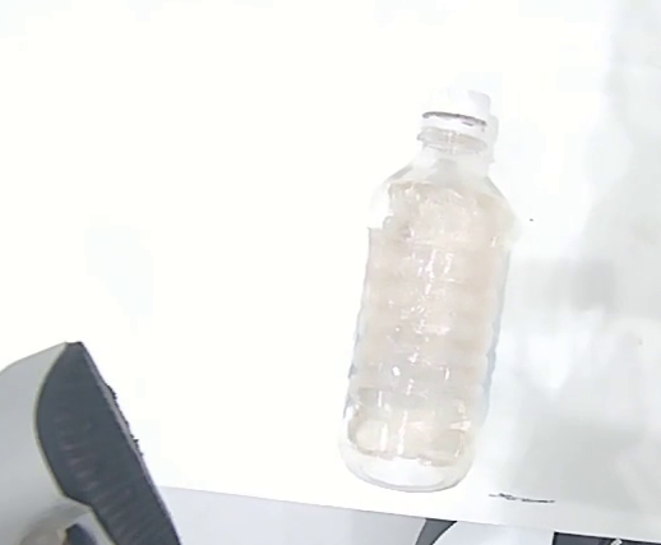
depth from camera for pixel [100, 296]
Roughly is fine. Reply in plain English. Looks like 35 centimetres.
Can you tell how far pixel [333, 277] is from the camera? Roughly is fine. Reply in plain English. 33 centimetres or so.
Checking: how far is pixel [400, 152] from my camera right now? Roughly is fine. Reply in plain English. Looks like 32 centimetres.
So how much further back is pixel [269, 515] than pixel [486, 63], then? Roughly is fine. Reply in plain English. 70 centimetres, approximately.
